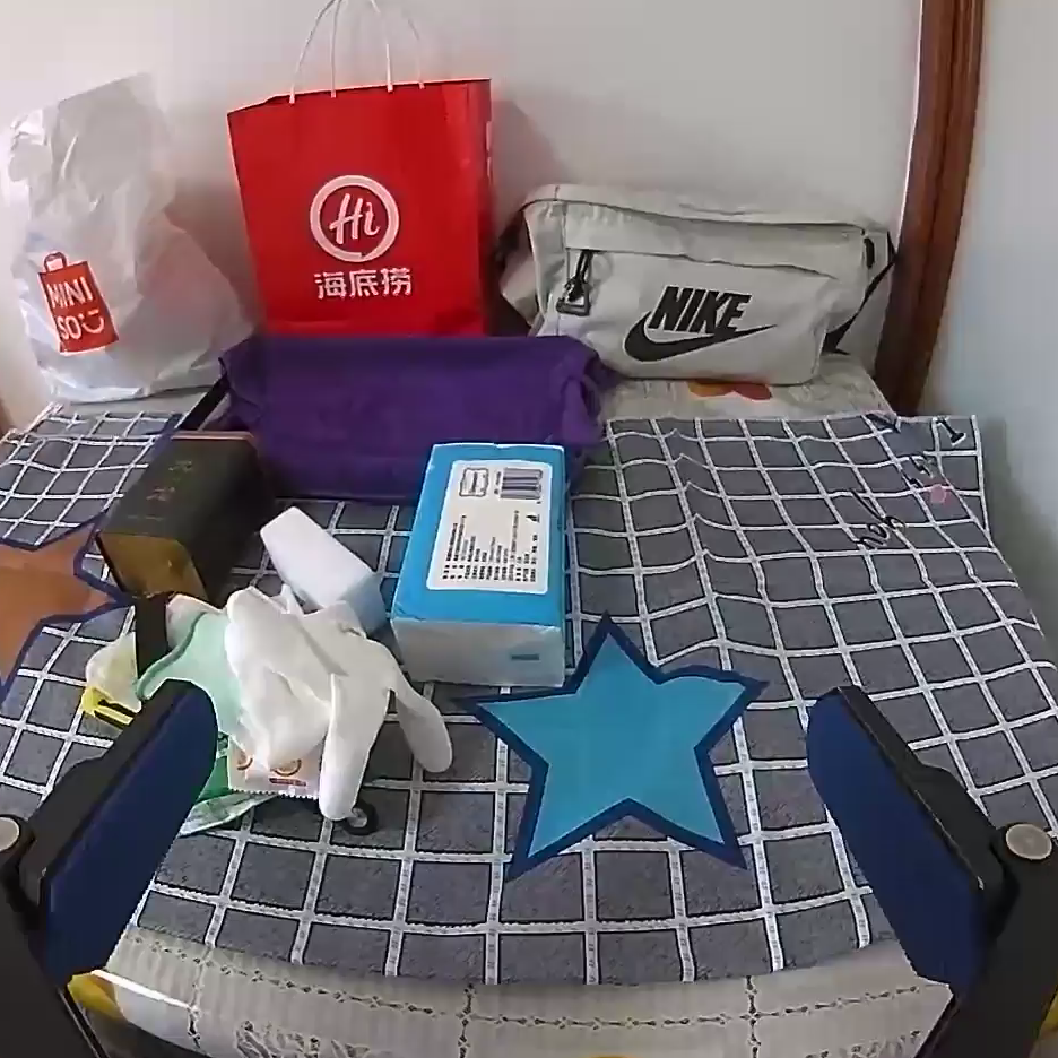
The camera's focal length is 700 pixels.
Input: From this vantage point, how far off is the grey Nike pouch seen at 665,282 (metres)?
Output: 0.604 m.
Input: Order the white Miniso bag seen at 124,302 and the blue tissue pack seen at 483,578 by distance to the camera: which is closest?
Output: The blue tissue pack.
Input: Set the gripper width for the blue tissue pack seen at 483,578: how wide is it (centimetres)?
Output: 9.0 cm.
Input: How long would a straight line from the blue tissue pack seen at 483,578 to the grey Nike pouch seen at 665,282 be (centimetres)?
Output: 36.7 cm.
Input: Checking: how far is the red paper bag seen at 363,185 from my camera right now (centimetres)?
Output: 57.8 cm.
